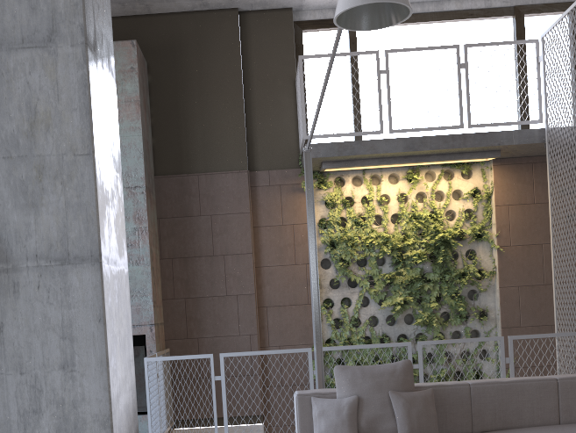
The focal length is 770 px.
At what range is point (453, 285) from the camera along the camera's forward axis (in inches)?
386

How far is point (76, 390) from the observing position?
250 cm

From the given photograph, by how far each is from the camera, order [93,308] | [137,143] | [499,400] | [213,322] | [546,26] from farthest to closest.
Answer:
1. [546,26]
2. [213,322]
3. [137,143]
4. [499,400]
5. [93,308]

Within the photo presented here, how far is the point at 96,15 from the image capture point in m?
2.85

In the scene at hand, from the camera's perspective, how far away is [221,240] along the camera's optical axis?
9.55 metres

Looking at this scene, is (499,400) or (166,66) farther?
(166,66)

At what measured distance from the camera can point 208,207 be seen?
9590 millimetres

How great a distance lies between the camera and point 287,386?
9.48 metres

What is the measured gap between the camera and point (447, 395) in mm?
5422

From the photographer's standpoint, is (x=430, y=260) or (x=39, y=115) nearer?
(x=39, y=115)

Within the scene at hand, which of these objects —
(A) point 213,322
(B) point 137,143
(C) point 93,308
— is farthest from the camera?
(A) point 213,322

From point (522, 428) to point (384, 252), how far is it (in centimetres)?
448

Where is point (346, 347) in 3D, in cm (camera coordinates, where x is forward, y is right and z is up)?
(749, 58, -128)

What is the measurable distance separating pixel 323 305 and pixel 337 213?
1.15m

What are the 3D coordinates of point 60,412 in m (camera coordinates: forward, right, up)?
(2.49, -0.77, -0.65)

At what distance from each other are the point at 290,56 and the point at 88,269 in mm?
7757

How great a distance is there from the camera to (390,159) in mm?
9254

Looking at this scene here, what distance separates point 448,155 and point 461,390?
171 inches

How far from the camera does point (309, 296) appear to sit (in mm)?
9617

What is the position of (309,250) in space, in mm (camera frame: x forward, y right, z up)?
(6448, 181, -288)

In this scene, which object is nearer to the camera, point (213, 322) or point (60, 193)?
point (60, 193)

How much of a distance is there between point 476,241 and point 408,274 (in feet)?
3.13

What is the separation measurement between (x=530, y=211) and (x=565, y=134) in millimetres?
1571
